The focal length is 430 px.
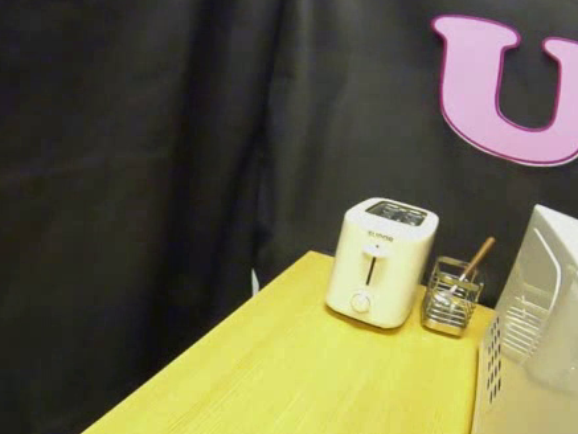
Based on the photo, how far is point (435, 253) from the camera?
80.0cm

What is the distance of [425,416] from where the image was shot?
40.8 centimetres

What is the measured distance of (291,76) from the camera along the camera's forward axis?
2.703ft

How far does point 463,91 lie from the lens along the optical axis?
0.727 m

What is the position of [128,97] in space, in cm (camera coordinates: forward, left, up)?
(51.3, 19.8, 19.0)

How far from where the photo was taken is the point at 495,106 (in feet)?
2.300

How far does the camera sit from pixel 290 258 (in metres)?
0.897

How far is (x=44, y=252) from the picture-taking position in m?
0.424

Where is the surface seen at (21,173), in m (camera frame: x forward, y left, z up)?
(0.390, 0.277, 0.070)

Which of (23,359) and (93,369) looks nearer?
(23,359)

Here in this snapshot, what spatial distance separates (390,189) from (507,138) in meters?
0.262

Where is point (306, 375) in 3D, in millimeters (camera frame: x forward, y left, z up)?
(449, -23, -202)

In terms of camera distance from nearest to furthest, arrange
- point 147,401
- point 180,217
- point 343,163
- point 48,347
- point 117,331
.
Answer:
point 147,401, point 48,347, point 117,331, point 180,217, point 343,163

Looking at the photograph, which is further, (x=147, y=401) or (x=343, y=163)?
(x=343, y=163)

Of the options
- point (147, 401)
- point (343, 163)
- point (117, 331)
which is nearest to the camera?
point (147, 401)

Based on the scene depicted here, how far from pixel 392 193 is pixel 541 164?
30.5cm

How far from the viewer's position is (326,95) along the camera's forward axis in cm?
82.6

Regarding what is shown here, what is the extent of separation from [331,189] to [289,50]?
1.115ft

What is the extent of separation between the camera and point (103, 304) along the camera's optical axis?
1.677ft

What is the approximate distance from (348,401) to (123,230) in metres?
0.374

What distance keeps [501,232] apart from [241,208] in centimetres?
52.0

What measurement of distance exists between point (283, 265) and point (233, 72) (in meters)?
0.462

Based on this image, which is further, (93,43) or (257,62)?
(257,62)
